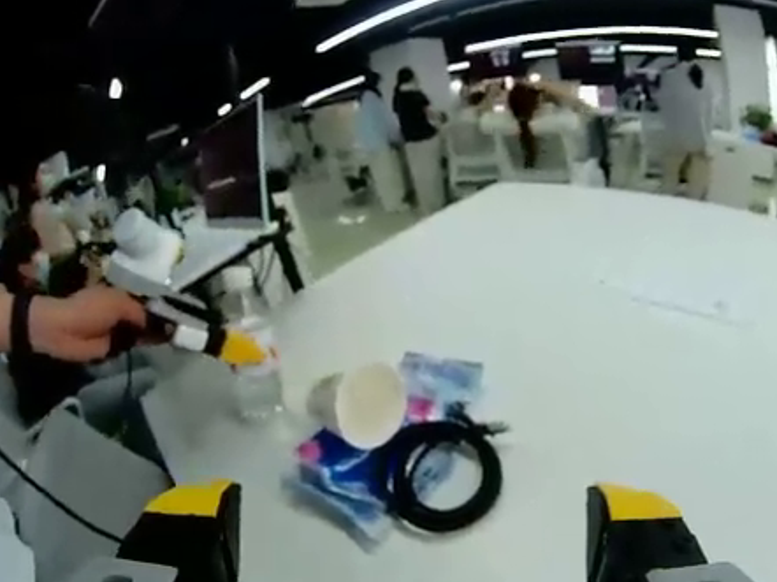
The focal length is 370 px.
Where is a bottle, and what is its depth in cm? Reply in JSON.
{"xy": [243, 308], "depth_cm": 36.0}
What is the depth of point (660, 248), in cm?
56.6
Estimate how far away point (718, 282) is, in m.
0.44
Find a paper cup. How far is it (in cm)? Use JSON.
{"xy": [361, 401], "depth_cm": 29.4}
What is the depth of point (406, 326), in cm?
52.8
